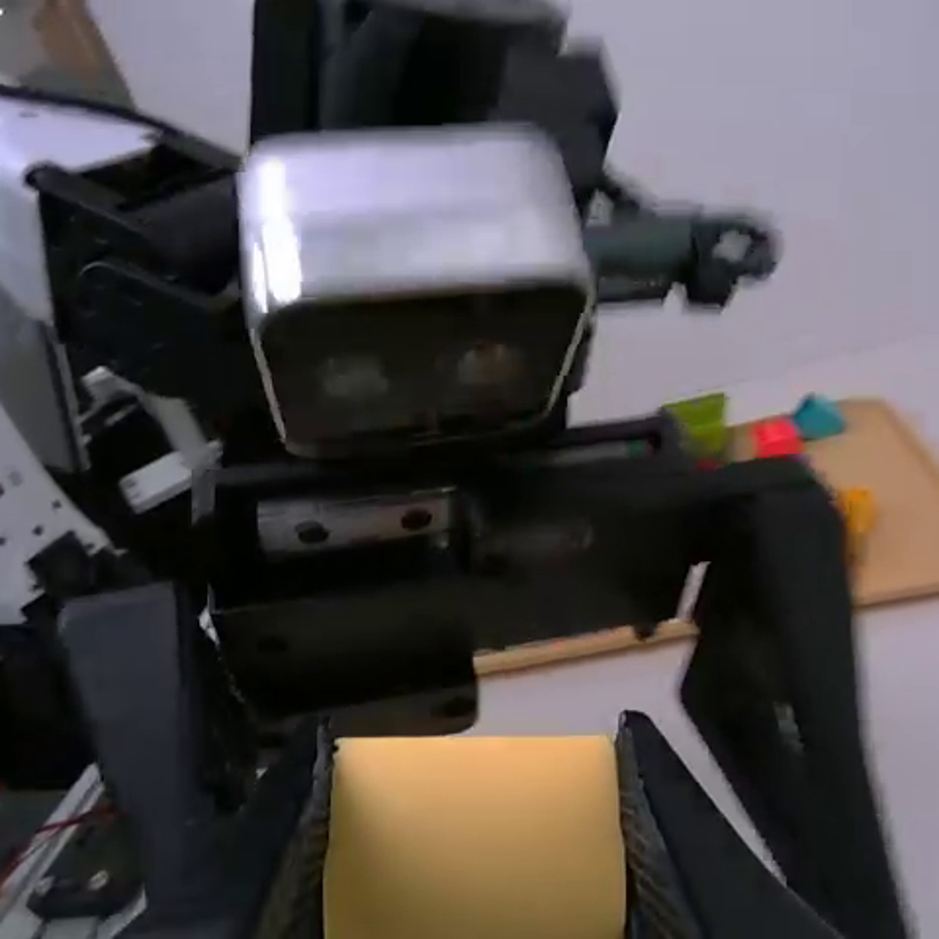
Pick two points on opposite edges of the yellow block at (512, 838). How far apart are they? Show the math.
Actual span: about 3.1 cm
Endpoints: (331, 838), (621, 838)
Apparent span = 621 - 331 = 290 px
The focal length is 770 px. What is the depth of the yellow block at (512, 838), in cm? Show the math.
Depth = focal length * actual span / apparent span = 770 * 3.1 / 290 = 8.2 cm
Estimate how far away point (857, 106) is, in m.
0.68
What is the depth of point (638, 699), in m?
0.47
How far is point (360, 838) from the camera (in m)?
0.08
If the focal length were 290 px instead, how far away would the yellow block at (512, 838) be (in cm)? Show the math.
Depth = focal length * actual span / apparent span = 290 * 3.1 / 290 = 3.1 cm
